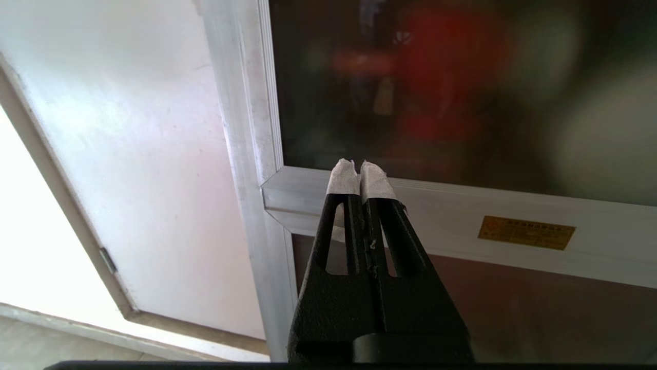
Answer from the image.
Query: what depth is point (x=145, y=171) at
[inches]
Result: 29.8 inches
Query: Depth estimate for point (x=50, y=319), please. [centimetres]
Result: 126.7 centimetres
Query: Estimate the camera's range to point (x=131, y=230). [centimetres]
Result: 89.5 centimetres
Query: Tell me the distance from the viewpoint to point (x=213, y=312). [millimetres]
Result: 1027 millimetres
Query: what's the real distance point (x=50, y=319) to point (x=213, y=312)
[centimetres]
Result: 76.5 centimetres
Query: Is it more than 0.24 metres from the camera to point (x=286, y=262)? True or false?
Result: True
